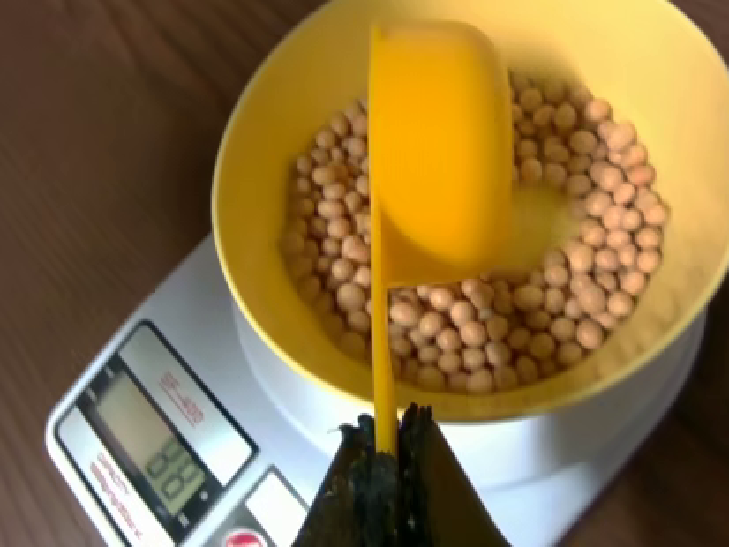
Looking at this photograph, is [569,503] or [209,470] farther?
[209,470]

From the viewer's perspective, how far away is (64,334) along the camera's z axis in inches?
9.53

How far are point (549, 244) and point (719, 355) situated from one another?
0.070 meters

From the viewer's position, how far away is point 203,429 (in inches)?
7.44

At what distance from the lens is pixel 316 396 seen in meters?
0.166

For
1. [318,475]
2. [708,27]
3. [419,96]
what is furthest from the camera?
[708,27]

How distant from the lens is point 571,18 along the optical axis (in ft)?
0.485

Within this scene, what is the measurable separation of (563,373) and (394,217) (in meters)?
0.062

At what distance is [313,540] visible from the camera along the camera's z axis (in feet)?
0.215

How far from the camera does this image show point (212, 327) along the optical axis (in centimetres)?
19.8

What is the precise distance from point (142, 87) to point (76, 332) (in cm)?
12.3

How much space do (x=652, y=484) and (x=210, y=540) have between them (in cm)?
13.5

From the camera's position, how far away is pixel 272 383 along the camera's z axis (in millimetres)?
172

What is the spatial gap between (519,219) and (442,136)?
0.170 feet

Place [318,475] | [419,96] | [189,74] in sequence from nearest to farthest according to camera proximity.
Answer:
1. [419,96]
2. [318,475]
3. [189,74]

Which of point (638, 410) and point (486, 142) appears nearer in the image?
point (486, 142)

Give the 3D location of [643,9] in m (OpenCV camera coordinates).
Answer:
(0.066, -0.063, 0.133)

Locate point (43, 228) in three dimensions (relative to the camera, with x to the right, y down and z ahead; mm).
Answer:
(-148, -21, 265)

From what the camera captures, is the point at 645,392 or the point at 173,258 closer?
the point at 645,392

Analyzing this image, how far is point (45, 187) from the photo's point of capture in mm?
273

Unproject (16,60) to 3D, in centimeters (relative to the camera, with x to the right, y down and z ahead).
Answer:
(-18.8, -11.5, 31.1)

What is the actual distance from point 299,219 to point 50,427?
0.421 ft

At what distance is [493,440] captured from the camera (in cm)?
14.9
